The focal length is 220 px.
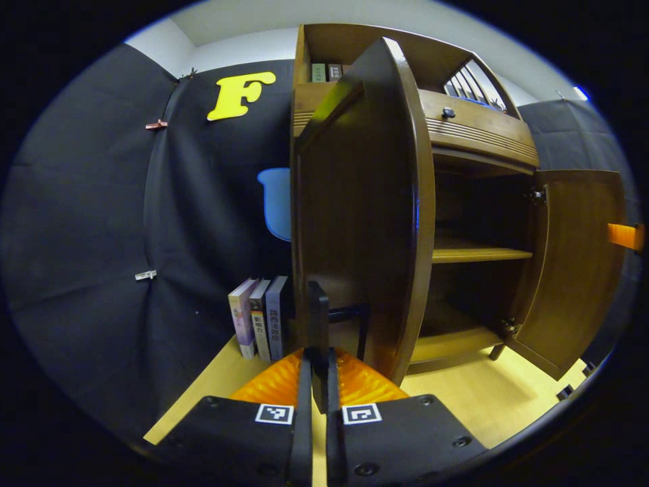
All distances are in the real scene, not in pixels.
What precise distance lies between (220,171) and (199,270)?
461mm

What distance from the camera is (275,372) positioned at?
0.094 metres

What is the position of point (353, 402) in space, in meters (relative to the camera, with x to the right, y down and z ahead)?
(0.013, 0.074, 0.066)

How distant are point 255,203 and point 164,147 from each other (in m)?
0.525

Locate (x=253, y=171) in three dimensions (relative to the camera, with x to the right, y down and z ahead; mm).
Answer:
(-268, -311, 748)

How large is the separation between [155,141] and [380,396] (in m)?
1.069

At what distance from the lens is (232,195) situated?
755 mm

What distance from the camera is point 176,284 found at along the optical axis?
0.743 m

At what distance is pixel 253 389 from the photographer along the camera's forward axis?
0.242 feet

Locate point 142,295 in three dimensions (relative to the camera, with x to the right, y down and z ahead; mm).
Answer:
(-734, 238, 619)

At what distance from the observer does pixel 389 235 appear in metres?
0.119

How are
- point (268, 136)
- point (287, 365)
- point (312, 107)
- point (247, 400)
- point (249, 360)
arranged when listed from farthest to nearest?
1. point (268, 136)
2. point (249, 360)
3. point (312, 107)
4. point (287, 365)
5. point (247, 400)

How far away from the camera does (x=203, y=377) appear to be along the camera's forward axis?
0.426 metres

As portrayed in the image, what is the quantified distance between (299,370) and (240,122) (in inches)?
36.87

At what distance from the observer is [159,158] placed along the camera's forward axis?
0.642m

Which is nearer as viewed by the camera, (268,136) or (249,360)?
(249,360)

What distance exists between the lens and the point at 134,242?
59.1 centimetres

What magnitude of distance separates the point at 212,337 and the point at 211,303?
0.690 ft

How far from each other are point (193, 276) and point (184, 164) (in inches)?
20.79

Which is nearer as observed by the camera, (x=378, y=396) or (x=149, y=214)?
(x=378, y=396)

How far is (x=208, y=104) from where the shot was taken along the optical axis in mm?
659

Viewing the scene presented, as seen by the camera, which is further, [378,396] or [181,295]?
[181,295]

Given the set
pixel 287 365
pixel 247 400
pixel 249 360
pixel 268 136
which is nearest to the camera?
pixel 247 400
